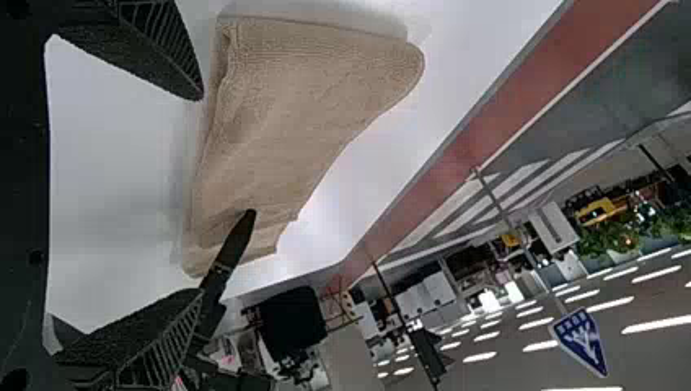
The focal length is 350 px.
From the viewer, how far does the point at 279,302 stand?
5.07 metres

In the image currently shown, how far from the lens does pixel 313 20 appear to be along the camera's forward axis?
27.6 cm

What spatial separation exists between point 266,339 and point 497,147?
3970mm

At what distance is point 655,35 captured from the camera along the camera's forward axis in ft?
8.38

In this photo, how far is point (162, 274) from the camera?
592 mm

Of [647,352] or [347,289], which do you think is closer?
[647,352]

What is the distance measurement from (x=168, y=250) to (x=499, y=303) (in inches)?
445.98

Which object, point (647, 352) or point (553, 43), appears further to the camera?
point (647, 352)

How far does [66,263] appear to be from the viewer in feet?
1.44

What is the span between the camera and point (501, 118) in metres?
2.75

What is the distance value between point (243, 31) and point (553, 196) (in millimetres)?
8537

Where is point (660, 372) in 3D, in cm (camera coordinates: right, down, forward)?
(375.5, 212.6, 418.0)

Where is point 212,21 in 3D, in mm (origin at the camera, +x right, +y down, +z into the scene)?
(-93, -120, 244)

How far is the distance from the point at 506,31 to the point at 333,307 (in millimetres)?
6670

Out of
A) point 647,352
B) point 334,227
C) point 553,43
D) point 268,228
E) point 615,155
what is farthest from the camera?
point 615,155

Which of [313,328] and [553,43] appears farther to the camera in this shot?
[313,328]

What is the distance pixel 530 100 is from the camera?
105.10 inches

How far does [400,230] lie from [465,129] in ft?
7.53

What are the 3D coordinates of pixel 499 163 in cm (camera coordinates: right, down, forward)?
(169.1, -33.5, 387.3)

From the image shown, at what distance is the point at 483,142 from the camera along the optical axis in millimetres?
3069

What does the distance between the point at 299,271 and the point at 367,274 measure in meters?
6.16

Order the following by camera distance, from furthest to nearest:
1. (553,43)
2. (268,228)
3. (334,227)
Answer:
(553,43) > (334,227) > (268,228)

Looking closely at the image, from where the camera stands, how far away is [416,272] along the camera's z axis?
9.57 m
